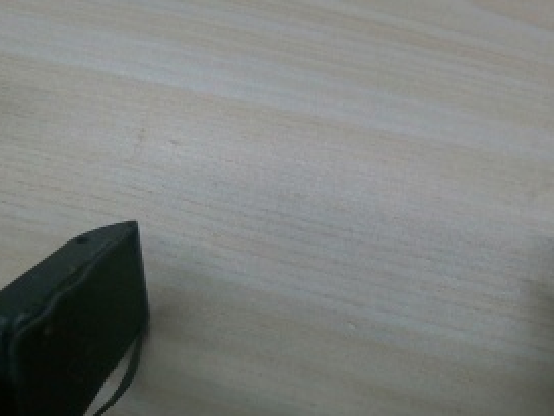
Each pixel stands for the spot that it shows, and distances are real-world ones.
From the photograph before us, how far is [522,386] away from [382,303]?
0.033 metres

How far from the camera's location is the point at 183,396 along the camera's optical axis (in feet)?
0.307

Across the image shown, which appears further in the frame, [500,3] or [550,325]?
[500,3]

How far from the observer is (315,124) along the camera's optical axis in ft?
0.399

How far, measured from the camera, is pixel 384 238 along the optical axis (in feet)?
0.345

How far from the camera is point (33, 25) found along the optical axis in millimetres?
148

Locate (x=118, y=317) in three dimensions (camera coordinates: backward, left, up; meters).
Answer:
(-0.076, 0.026, -0.018)

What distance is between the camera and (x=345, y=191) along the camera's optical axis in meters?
0.111

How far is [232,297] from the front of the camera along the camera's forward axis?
0.102 m

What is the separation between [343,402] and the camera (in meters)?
0.090

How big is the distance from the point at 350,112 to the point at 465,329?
0.065 metres

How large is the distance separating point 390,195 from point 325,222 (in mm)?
18

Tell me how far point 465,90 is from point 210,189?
3.06 inches

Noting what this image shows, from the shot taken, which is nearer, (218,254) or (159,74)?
(218,254)

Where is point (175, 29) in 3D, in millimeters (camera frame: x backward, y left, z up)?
(-142, 32, 56)

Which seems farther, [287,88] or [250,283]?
[287,88]

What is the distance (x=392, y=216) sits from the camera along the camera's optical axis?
108mm

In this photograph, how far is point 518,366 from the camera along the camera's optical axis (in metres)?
0.090

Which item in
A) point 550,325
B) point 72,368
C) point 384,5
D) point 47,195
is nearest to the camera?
point 72,368

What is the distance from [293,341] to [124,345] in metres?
0.035

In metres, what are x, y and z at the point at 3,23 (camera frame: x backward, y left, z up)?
(-0.149, 0.087, 0.059)

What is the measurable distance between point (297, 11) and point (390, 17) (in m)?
0.030

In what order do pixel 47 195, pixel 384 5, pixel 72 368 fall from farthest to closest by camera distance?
1. pixel 384 5
2. pixel 47 195
3. pixel 72 368
